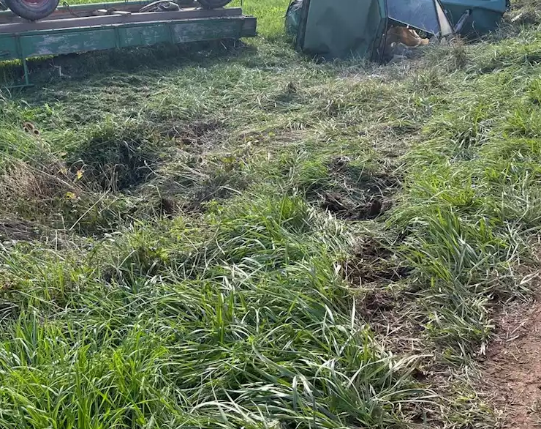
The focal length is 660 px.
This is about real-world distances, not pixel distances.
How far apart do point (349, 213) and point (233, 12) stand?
616 centimetres

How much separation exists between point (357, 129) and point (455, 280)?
2793 millimetres

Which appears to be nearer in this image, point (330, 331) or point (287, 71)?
point (330, 331)

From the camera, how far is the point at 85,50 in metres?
8.30

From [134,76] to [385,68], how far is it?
329cm

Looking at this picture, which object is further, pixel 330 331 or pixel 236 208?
pixel 236 208

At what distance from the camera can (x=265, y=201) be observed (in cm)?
448

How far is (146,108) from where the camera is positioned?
713 centimetres

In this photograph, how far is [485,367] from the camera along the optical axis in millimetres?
3264

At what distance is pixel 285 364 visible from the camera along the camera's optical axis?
3038 mm

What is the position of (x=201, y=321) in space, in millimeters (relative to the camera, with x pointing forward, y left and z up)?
(3343, 347, -528)

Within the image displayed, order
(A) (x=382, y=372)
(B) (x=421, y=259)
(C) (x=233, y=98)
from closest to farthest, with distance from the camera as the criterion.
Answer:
(A) (x=382, y=372), (B) (x=421, y=259), (C) (x=233, y=98)

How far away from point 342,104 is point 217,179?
2.39m

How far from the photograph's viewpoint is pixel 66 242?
4.33 metres

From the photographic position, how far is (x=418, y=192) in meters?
4.66

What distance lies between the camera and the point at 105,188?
18.1 ft

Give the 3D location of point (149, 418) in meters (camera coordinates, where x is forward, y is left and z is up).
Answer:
(2.77, 0.50, -0.83)

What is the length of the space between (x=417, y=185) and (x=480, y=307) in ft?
4.35

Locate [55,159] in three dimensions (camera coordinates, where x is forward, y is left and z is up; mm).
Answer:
(5600, 1844, 474)

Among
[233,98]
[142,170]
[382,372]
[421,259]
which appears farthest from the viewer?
[233,98]

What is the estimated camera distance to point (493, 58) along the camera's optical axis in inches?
334

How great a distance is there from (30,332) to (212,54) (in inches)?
282
